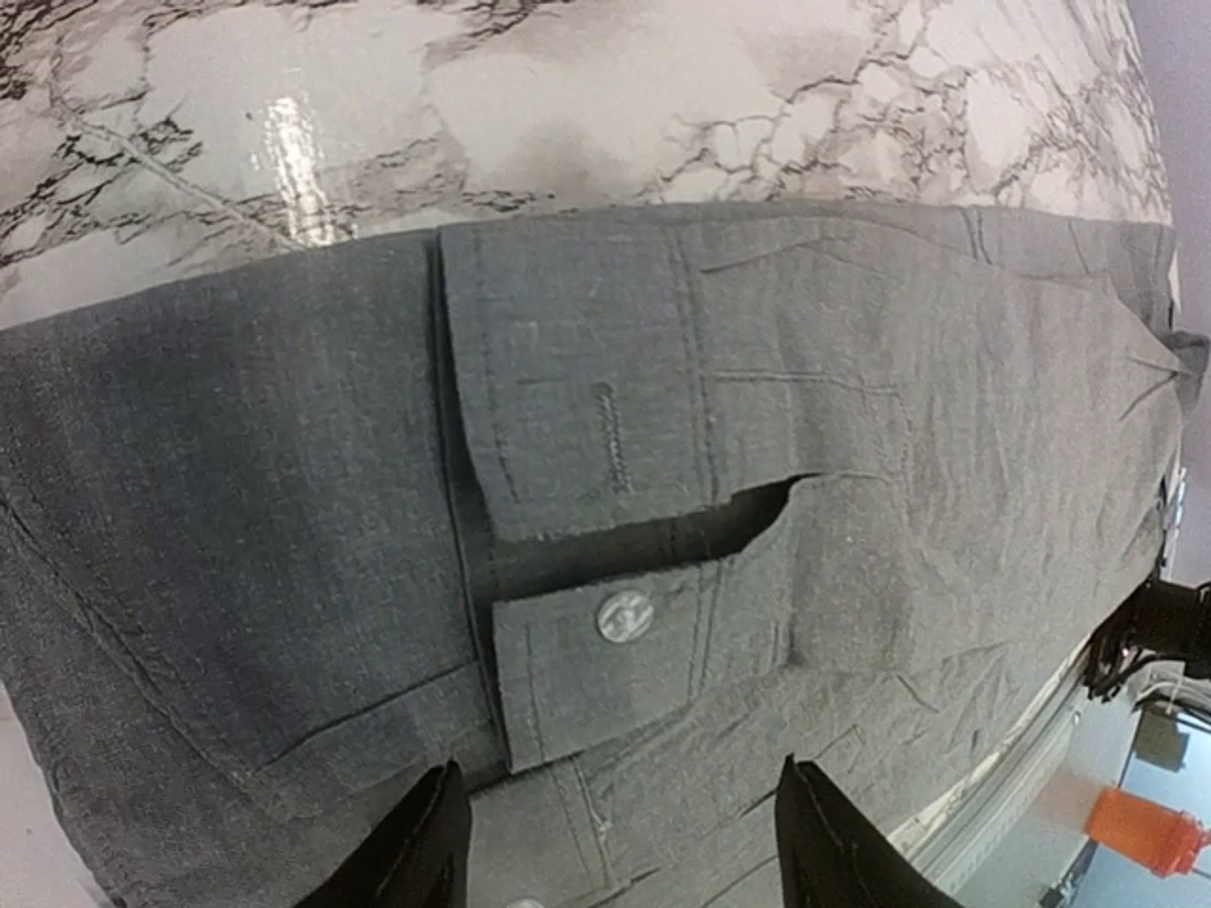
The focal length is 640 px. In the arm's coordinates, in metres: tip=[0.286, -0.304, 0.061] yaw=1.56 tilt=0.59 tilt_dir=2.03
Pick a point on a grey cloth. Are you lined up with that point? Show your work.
Grey cloth: at (867, 436)
Spot straight below the gripper: (524, 691)
Error right in the picture ≈ 0.101 m
Error up in the picture ≈ 0.045 m
Picture right, in the arm's axes = (cos(yaw), sin(yaw)) = (cos(1.56), sin(1.56)) = (0.011, 1.000)
Picture up, in the arm's axes = (-sin(yaw), cos(yaw)) = (-1.000, 0.011)
Move = error right × picture right + error up × picture up = 0.101 × (0.011, 1.000) + 0.045 × (-1.000, 0.011) = (-0.044, 0.101) m
Target = tip + move = (0.286, -0.304) + (-0.044, 0.101) = (0.242, -0.203) m
Length of the move = √((-0.044)² + 0.101²) = 0.110 m
Lined up (within 0.02 m)? 0.110 ≥ 0.02, so no
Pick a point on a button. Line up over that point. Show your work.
Button: at (625, 619)
Spot straight below the gripper: (524, 691)
Error right in the picture ≈ 0.023 m
Error up in the picture ≈ 0.012 m
Picture right, in the arm's axes = (cos(yaw), sin(yaw)) = (cos(1.56), sin(1.56)) = (0.011, 1.000)
Picture up, in the arm's axes = (-sin(yaw), cos(yaw)) = (-1.000, 0.011)
Move = error right × picture right + error up × picture up = 0.023 × (0.011, 1.000) + 0.012 × (-1.000, 0.011) = (-0.012, 0.023) m
Target = tip + move = (0.286, -0.304) + (-0.012, 0.023) = (0.274, -0.281) m
Length of the move = √((-0.012)² + 0.023²) = 0.026 m
Lined up already (within 0.02 m)? 0.026 ≥ 0.02, so no
